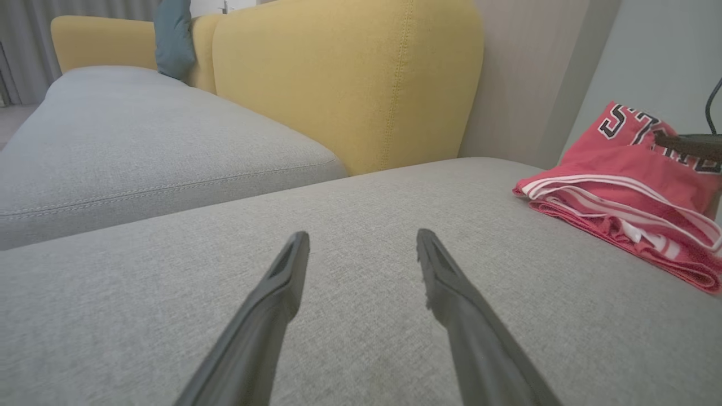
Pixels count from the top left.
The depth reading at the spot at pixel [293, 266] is 0.084 m.
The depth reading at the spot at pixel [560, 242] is 0.243 m.
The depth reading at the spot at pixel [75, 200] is 0.314 m.
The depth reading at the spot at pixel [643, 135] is 0.274 m.
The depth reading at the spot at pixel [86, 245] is 0.188 m.
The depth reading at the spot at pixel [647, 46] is 0.575 m.
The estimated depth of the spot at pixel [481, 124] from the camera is 0.700 m.
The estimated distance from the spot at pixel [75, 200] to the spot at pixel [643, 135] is 0.642 m.
